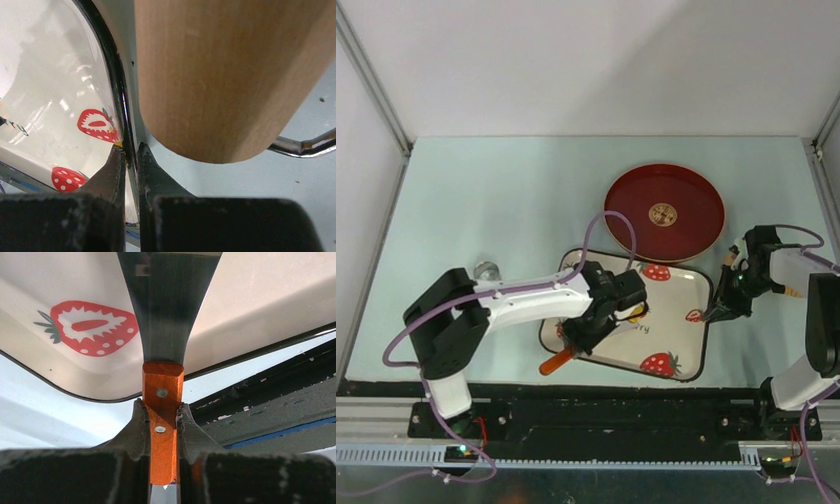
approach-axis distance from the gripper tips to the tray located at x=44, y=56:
1.0 inches
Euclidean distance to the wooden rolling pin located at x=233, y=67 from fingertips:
4.5 inches
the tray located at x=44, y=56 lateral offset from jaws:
left by 1.8 inches
